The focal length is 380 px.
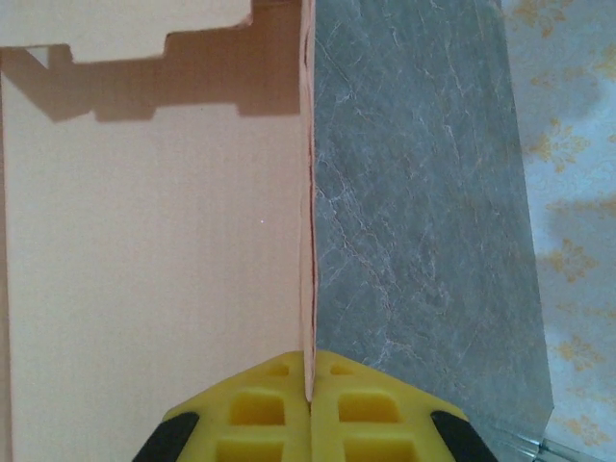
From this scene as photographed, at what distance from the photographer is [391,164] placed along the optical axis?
0.26 m

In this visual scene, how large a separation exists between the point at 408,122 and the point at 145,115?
0.19 m

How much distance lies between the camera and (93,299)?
155mm

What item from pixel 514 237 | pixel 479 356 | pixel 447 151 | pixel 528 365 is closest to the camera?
pixel 447 151

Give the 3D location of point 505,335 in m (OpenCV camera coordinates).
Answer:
(0.217, 0.120, 0.418)

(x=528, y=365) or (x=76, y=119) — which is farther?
(x=528, y=365)

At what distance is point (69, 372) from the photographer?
155mm

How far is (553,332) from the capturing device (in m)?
0.51

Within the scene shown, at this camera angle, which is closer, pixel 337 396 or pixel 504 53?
pixel 337 396

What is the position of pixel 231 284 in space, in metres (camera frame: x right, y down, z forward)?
(-0.033, 0.023, 0.155)

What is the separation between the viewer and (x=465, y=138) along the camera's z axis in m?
0.34

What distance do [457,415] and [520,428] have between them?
0.51m

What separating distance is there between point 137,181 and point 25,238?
5.1 centimetres

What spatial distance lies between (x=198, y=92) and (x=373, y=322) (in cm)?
18.4

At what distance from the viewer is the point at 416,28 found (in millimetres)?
278

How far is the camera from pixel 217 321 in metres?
0.16

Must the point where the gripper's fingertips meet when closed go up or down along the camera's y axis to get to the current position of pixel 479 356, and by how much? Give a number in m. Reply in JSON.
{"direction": "down", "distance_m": 0.094}

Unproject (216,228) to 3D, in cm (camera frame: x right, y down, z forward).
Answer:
(-3.9, 0.0, 15.2)

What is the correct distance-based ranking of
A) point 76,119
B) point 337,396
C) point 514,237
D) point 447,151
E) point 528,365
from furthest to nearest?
1. point 528,365
2. point 514,237
3. point 447,151
4. point 76,119
5. point 337,396

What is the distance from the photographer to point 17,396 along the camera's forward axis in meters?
0.15

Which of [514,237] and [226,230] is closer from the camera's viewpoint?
[226,230]

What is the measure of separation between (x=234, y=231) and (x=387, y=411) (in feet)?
0.33

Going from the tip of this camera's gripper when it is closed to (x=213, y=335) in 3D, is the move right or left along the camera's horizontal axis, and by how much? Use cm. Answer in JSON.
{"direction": "left", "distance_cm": 4.1}

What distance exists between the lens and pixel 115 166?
0.15 meters

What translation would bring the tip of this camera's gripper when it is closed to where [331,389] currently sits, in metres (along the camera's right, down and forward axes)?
(0.003, -0.004, -0.022)

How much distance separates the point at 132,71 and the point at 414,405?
0.490 ft

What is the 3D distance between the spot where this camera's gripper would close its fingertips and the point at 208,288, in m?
0.08
